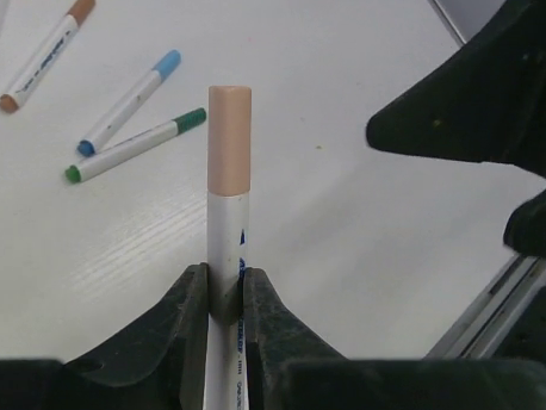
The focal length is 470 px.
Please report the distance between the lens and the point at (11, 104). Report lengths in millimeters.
Around 311 millimeters.
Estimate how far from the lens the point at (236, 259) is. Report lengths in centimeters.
15.4 centimeters from the camera.
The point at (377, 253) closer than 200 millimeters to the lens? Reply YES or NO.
NO
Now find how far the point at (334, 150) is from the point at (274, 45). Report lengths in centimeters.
Estimated: 11.7 centimeters.
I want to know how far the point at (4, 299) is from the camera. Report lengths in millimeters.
About 275 millimeters.
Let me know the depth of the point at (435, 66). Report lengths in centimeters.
57.1 centimeters.
